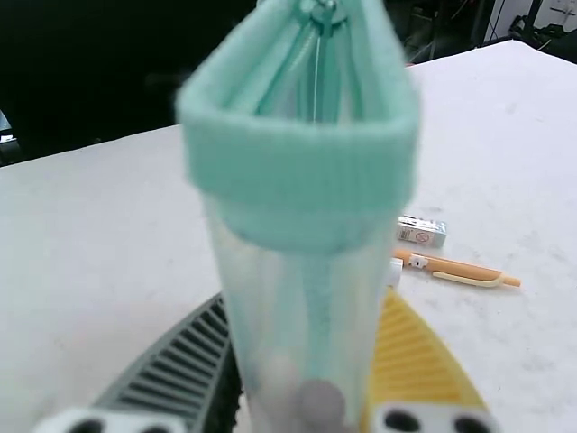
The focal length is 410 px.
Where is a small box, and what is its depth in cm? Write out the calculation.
Position in the image: (420, 232)
Edges: (419, 244), (423, 219)
Span in pixels = √((423 − 419)² + (244 − 219)²) = 25 px
Actual span ≈ 2.0 cm
Distance = focal length × actual span / span in pixels = 410 × 2.0 / 25 = 32.8 cm
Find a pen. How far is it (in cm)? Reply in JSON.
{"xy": [455, 269], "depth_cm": 29.9}
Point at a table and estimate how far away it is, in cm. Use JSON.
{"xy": [89, 234], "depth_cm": 33.9}
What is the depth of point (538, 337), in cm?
26.4
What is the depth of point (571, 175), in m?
0.397
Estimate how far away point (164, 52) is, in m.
0.568
